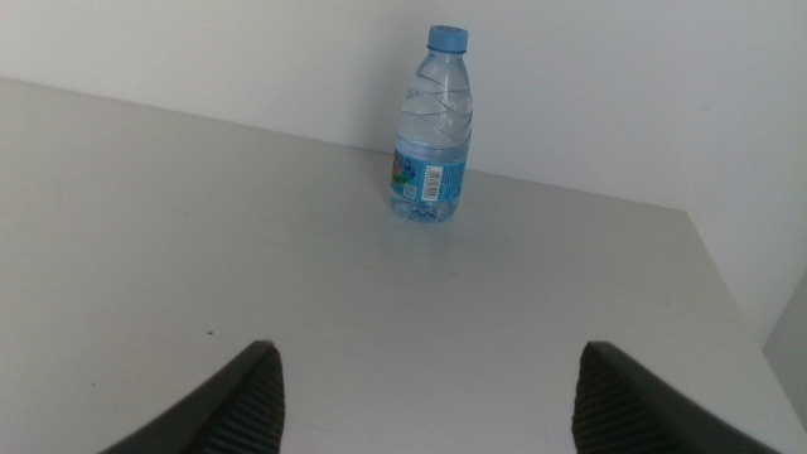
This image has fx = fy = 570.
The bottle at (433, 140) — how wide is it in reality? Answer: Around 6.3 centimeters across.
